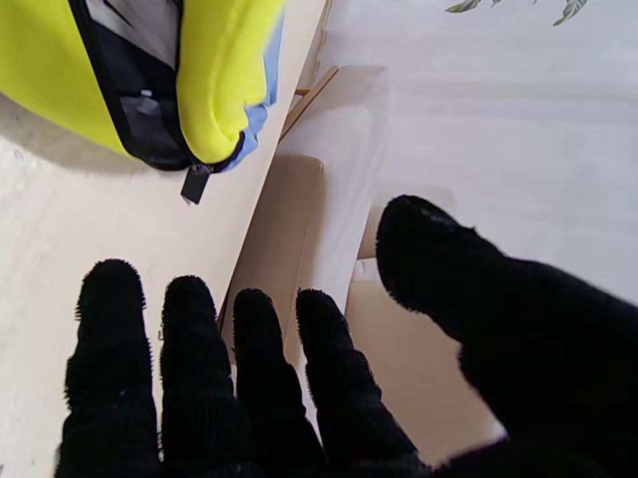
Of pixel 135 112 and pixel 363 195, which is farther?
pixel 363 195

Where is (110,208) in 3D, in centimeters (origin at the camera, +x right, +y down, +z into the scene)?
(-15.3, -2.3, 26.4)

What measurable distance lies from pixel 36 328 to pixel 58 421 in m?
0.080

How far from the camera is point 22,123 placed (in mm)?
194

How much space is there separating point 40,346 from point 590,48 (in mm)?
858

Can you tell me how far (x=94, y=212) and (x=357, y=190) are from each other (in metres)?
0.415

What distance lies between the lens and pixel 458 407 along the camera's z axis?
0.466 metres

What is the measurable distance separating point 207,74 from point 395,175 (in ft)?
1.365

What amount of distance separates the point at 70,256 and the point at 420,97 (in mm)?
625

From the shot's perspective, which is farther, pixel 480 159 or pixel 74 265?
pixel 480 159

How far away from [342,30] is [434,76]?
0.798 feet

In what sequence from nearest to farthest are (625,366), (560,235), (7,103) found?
(625,366)
(7,103)
(560,235)

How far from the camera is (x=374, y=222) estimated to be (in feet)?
1.858

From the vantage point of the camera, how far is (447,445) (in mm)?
450

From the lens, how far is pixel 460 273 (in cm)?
7.3

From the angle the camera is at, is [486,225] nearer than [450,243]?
No

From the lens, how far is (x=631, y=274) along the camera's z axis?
452mm

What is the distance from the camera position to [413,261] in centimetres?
8.2

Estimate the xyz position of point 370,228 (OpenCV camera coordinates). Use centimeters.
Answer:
(8.0, -1.6, 56.6)

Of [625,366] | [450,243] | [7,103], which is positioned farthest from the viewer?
[7,103]

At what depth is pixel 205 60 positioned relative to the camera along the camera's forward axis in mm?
230

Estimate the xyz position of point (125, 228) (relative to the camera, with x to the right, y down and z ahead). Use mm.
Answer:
(-152, -9, 283)

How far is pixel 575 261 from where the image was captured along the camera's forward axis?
47.7cm
